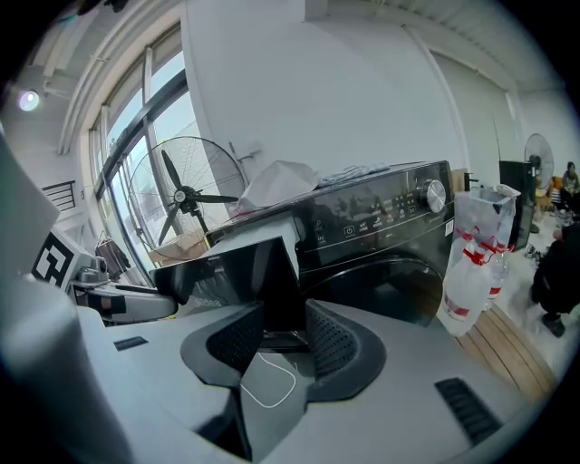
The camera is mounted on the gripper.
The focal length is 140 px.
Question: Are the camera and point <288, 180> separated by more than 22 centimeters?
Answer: yes

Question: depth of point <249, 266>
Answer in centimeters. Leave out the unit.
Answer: 10.4

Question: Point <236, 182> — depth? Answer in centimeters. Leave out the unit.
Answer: 80.7

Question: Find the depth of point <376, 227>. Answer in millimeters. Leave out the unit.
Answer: 219

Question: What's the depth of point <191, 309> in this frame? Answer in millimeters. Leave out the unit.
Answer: 127

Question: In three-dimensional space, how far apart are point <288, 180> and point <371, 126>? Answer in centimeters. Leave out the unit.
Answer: 95.3

